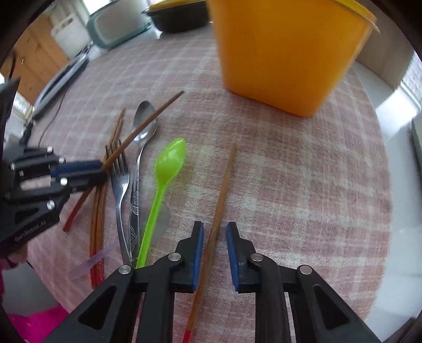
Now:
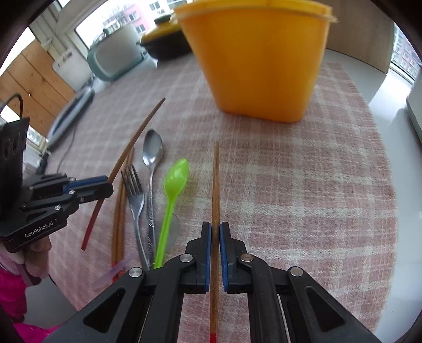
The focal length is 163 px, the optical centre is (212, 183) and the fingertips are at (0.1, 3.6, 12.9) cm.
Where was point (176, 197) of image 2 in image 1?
[168, 182]
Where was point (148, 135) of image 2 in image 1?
[141, 107]
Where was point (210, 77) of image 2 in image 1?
[225, 55]
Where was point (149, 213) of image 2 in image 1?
[134, 198]
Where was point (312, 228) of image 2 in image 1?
[314, 233]
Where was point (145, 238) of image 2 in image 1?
[128, 227]
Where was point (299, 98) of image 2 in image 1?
[318, 94]
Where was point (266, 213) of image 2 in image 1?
[269, 211]
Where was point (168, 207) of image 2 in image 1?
[157, 193]
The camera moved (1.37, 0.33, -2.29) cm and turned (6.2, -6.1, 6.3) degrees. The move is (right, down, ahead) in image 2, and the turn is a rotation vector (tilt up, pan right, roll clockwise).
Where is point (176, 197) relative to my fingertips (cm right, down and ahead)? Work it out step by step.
Match in image 1: (168, 182)
Lens distortion: small
With the camera's turn undone = (168, 182) rotated by (-6.2, 6.1, -6.3) degrees = (187, 203)
Disparity in x = 187 − 176 = 11 px
Pixels from centre = 187 − 212 = -25 px
Depth = (focal length × move right − pixels from centre × move ahead) / disparity = (163 × 1.37 − (-25) × (-2.29)) / 11 = (223.31 − 57.25) / 11 = 166.06 / 11 = 15.1 cm
Right of the camera = (x − centre x) × depth / focal length = (176 − 212) × 15.1 / 163 = -3.3 cm
Down from the camera = (y − centre y) × depth / focal length = (197 − 183) × 15.1 / 163 = 1.3 cm
From the fingertips = (right, down, depth) − fingertips = (-3.3, 1.3, 15.1) − (0.1, 3.6, 12.9) = (-3.4, -2.3, 2.2) cm
Is that point where the fingertips would close? no
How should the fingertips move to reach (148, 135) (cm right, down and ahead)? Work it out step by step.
Match in image 1: (141, 107)
Lens distortion: too large to triangulate
Estimated depth ≈ 19.3 cm
Right of the camera ≈ -8.2 cm
Down from the camera ≈ -6.3 cm
From the fingertips = (right, down, depth) − fingertips = (-8.2, -6.3, 19.3) − (0.1, 3.6, 12.9) = (-8.3, -9.9, 6.4) cm
Is that point where the fingertips would close? no
